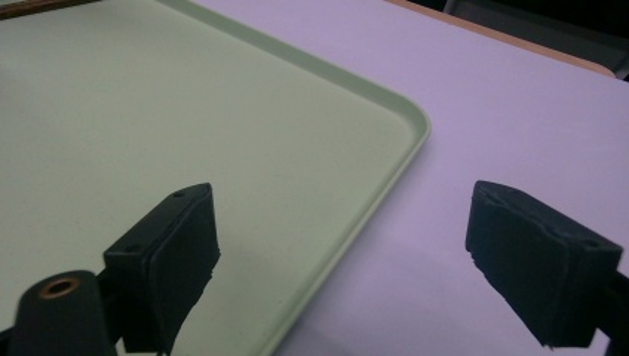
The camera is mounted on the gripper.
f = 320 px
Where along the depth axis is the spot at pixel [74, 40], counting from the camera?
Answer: That's 252 millimeters.
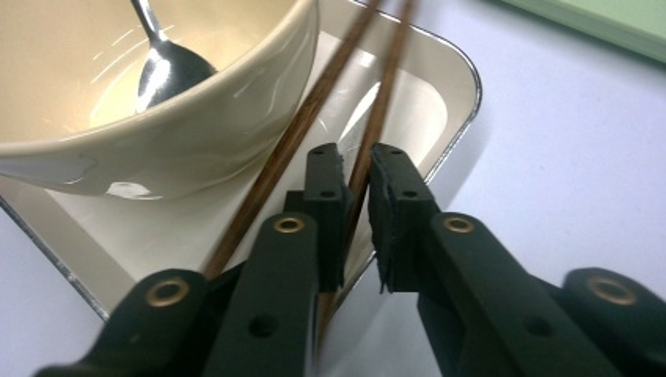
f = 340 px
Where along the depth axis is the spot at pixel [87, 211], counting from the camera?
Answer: That's 132 millimeters.
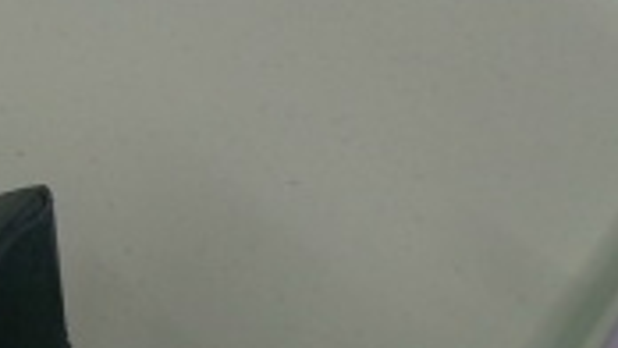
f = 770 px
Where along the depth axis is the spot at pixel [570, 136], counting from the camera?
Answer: That's 166 millimeters.
